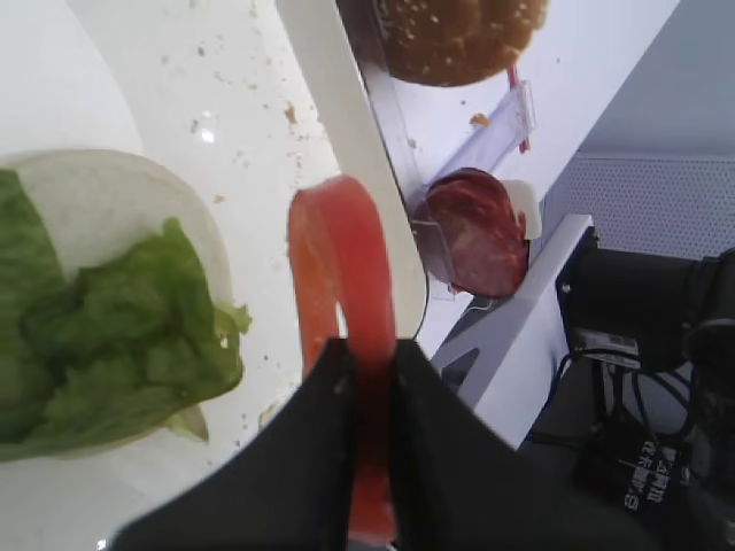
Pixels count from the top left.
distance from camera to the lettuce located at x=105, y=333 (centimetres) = 17
